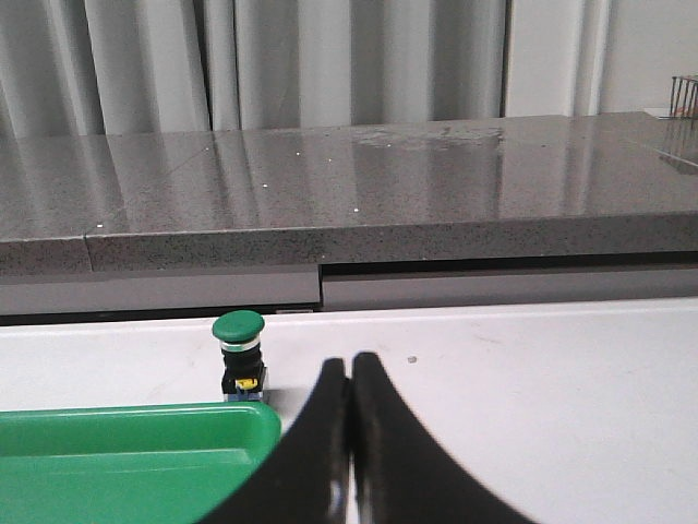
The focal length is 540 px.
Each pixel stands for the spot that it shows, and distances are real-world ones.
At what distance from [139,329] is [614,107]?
39.99 inches

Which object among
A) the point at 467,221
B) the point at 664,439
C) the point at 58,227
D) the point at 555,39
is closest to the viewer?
the point at 664,439

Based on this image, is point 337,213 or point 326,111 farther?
point 326,111

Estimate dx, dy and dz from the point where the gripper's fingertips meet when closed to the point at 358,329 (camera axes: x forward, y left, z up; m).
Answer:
(0.416, -0.010, -0.047)

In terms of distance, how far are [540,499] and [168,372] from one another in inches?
12.45

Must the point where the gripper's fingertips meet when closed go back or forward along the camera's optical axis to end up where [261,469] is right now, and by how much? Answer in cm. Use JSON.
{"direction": "back", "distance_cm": 4.3}

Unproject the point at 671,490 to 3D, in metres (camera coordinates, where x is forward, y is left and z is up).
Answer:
(0.335, -0.202, -0.150)

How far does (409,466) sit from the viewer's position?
72mm

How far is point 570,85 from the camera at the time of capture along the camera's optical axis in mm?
1083

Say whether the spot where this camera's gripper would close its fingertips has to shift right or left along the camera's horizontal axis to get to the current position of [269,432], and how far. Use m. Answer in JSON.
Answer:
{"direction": "left", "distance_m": 0.055}

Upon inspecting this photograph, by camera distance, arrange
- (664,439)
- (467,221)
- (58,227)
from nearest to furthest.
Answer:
(664,439) → (467,221) → (58,227)

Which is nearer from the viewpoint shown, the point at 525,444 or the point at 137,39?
the point at 525,444

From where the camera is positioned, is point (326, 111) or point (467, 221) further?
point (326, 111)

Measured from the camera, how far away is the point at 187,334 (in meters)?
0.54

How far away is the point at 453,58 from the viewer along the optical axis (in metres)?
1.10

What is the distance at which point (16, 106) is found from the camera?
111.9 centimetres

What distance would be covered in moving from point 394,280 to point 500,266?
11.1 cm

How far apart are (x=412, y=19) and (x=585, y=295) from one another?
728 millimetres

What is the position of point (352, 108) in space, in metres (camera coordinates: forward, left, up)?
(1.115, -0.015, 0.292)

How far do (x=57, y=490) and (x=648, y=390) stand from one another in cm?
43.7

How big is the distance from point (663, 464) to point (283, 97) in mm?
977

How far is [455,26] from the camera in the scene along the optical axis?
1079 mm

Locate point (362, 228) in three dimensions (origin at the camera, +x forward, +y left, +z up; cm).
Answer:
(52.4, -1.7, 2.0)

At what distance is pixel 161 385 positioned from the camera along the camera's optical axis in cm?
46.2

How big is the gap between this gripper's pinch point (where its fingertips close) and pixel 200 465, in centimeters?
30.0

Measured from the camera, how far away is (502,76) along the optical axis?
109.6cm

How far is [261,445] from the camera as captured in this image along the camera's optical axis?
0.37 meters
